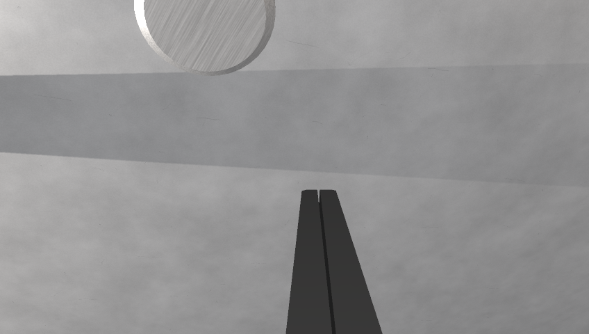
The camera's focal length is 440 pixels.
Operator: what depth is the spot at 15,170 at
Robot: 0.355 m
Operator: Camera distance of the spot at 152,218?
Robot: 0.407 m
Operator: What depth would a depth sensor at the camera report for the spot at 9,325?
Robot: 0.478 m
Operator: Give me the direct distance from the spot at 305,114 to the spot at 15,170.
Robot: 0.239 m
